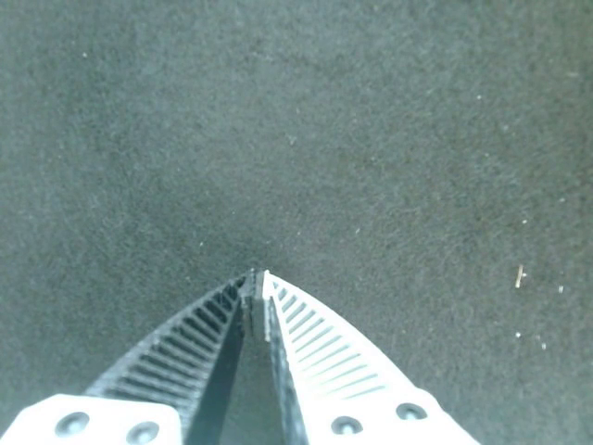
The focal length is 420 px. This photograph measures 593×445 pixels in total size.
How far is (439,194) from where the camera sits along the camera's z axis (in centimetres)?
16.6

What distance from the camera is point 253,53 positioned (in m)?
0.172

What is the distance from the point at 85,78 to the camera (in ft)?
0.592

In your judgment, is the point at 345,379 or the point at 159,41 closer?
the point at 345,379

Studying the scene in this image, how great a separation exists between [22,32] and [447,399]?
23.4 centimetres

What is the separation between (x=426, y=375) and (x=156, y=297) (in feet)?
0.375

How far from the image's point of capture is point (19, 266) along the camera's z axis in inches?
7.10

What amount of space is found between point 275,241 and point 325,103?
0.060 metres

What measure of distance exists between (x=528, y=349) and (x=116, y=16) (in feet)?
0.701

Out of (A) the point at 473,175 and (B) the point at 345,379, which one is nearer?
(B) the point at 345,379

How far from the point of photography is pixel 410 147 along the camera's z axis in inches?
6.60

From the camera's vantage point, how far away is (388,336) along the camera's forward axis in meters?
0.167

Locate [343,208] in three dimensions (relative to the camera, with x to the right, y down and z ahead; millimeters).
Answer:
(19, -7, 170)

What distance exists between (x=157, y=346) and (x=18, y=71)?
15.4cm

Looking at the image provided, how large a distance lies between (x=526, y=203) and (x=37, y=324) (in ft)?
0.676

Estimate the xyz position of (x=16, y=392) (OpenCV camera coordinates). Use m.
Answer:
(-0.121, 0.073, 0.180)

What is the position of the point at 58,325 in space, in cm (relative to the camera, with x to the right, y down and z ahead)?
(-10.1, 4.3, 17.9)

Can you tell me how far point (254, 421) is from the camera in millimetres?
165

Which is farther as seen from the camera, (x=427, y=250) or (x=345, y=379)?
(x=427, y=250)

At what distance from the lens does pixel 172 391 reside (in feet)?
0.292

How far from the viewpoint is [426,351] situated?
0.544 feet
